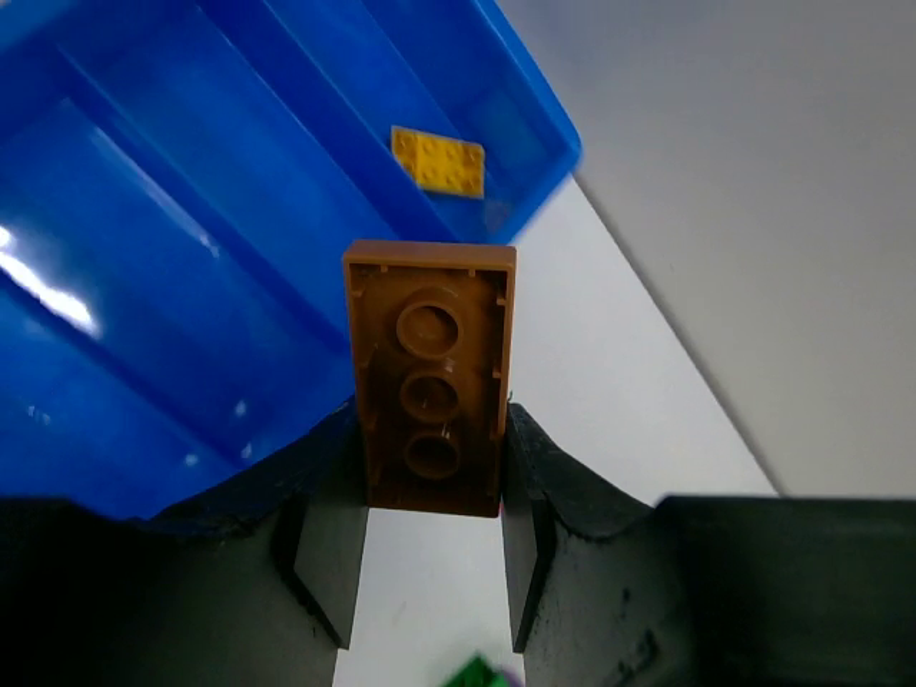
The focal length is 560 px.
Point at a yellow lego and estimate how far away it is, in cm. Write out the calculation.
Location: (444, 165)
Opposite edges: (431, 191), (443, 136)
Size in pixels = sqrt((443 - 431)^2 + (191 - 136)^2) = 56 px
Physical size ≈ 3.4 cm
Distance from the camera = focal length * physical size / size in pixels = 560 * 3.4 / 56 = 34.0 cm
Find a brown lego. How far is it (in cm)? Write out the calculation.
Location: (431, 304)
Opposite edges: (355, 374), (507, 382)
Size in pixels = sqrt((507 - 355)^2 + (382 - 374)^2) = 152 px
Physical size ≈ 3.1 cm
Distance from the camera = focal length * physical size / size in pixels = 560 * 3.1 / 152 = 11.4 cm
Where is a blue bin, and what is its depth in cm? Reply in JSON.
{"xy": [195, 158], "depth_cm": 29.2}
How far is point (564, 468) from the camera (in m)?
0.095
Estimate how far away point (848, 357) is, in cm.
39.0
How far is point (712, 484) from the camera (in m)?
0.525
